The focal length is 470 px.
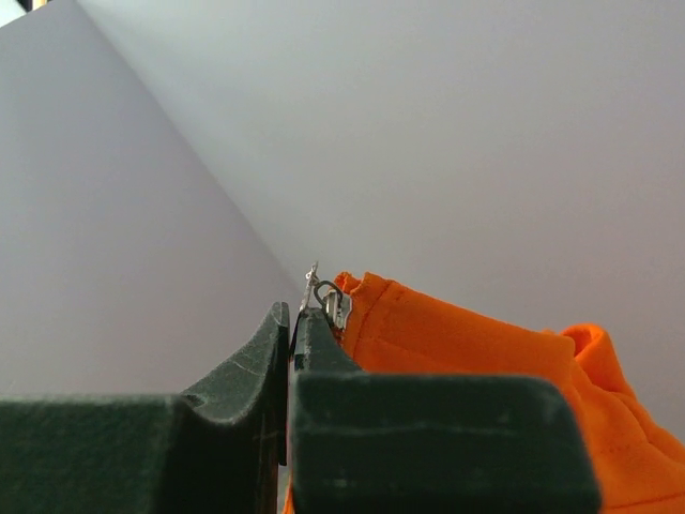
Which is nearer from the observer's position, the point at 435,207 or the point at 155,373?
the point at 435,207

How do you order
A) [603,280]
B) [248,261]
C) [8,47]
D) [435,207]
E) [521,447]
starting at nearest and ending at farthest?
[521,447] < [603,280] < [435,207] < [8,47] < [248,261]

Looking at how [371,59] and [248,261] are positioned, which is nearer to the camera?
[371,59]

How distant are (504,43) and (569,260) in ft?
0.596

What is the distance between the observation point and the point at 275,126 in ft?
1.965

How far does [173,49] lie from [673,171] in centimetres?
60.2

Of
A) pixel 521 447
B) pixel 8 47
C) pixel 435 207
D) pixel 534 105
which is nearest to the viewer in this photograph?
pixel 521 447

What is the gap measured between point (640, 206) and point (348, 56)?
0.273m

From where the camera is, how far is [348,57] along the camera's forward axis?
17.10 inches

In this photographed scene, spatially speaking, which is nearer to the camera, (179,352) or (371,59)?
(371,59)

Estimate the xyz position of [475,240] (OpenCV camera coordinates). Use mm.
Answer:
(130, -16, 461)

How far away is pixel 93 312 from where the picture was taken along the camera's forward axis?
0.719 m

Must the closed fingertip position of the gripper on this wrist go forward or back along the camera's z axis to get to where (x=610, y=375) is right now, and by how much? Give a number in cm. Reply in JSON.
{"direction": "forward", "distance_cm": 5.9}

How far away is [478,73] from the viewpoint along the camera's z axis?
34.8 centimetres

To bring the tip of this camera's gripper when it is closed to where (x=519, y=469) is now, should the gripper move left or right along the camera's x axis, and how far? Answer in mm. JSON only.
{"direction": "right", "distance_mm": 25}

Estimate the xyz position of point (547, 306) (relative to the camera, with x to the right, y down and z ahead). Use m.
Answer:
(0.192, 0.047, 0.445)

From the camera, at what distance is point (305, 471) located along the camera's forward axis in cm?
3.1

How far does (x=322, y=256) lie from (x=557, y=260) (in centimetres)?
41.4

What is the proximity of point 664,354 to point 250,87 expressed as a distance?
1.667 feet

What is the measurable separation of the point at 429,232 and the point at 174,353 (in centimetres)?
51.4

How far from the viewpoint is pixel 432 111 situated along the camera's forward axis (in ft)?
1.321

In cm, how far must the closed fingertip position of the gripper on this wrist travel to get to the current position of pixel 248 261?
72.4

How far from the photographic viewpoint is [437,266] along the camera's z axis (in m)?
0.539

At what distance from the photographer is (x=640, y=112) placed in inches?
11.35

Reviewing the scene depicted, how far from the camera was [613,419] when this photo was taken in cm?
19.9

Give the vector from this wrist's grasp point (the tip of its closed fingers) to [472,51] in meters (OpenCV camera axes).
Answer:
(0.108, -0.167, 0.192)

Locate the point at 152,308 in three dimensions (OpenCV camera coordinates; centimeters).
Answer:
(-32.1, 8.7, 76.6)
